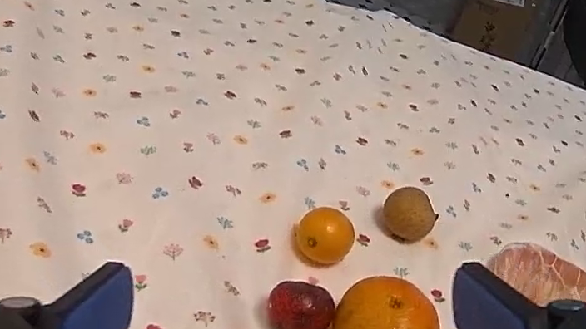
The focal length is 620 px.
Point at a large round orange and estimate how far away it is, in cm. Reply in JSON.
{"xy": [387, 326], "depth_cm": 21.6}
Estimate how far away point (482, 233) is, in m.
0.332
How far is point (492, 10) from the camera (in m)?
2.445
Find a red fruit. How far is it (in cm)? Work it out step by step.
Position in the image: (300, 306)
Endpoints: (268, 299), (332, 321)
Span in the image = √((332 − 268)² + (321 − 299)²) = 68 px
True span ≈ 2.6 cm
Depth = focal length × true span ÷ span in the image = 620 × 2.6 ÷ 68 = 23.7 cm
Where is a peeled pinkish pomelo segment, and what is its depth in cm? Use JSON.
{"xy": [544, 277], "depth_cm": 28.9}
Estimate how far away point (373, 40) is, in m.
0.498
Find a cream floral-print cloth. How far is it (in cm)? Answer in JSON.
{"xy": [156, 115], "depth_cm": 32.8}
